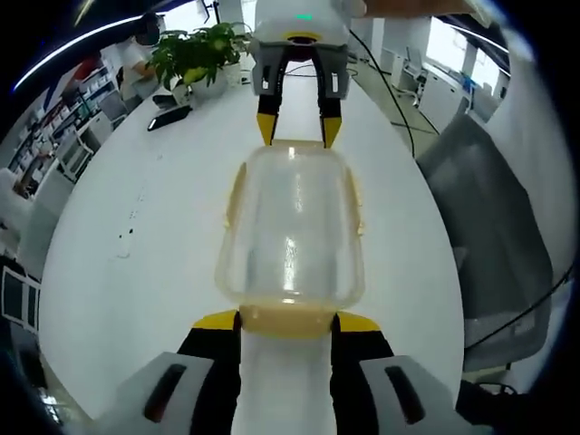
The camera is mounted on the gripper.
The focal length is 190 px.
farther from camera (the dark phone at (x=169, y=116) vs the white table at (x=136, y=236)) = The dark phone.
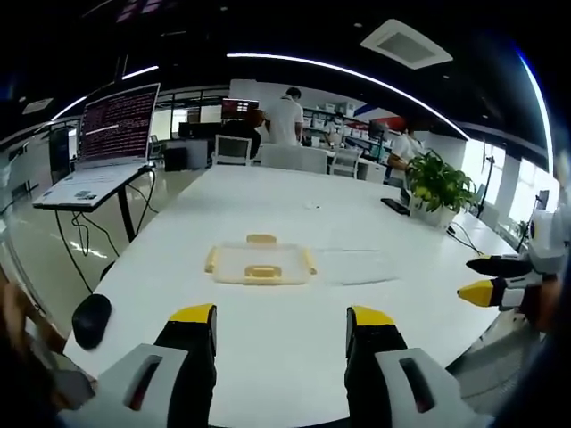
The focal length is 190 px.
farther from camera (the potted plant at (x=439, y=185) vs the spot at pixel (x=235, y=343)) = The potted plant at (x=439, y=185).
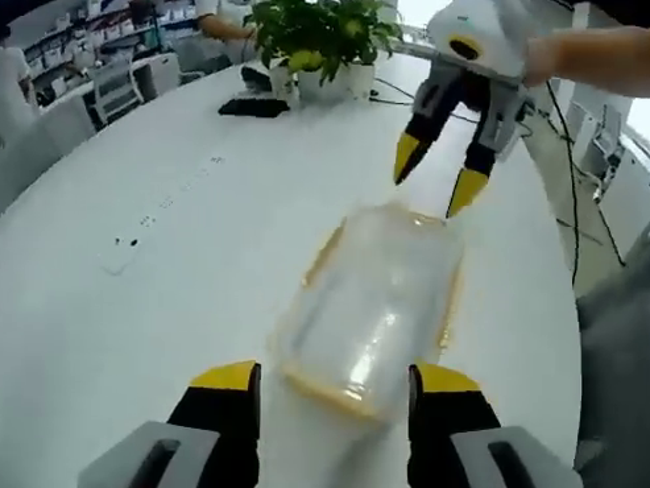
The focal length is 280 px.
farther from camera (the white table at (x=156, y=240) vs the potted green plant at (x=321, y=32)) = The potted green plant.
